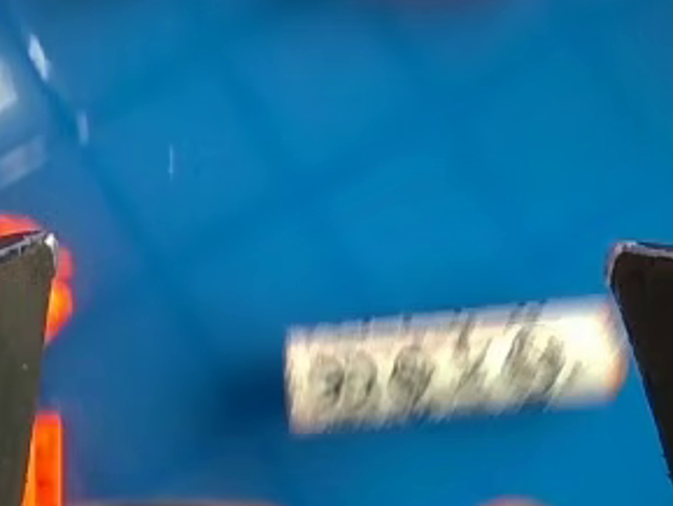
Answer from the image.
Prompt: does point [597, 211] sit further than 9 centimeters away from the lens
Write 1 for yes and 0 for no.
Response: 1

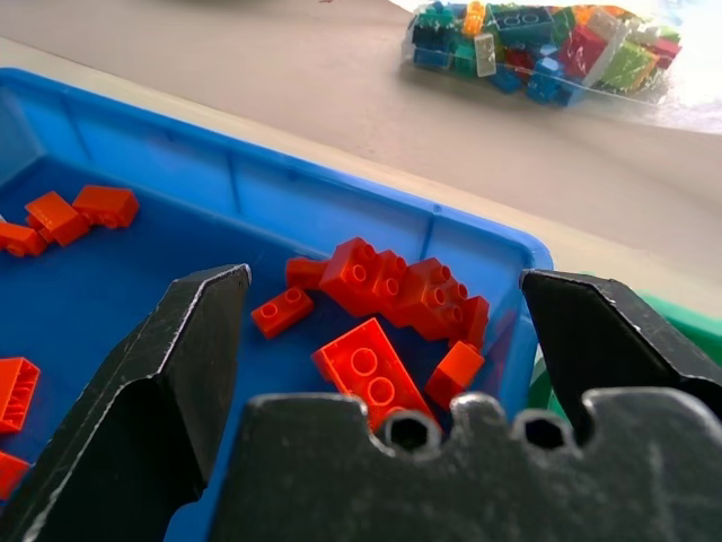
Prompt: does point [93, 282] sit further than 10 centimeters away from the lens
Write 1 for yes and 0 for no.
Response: 1

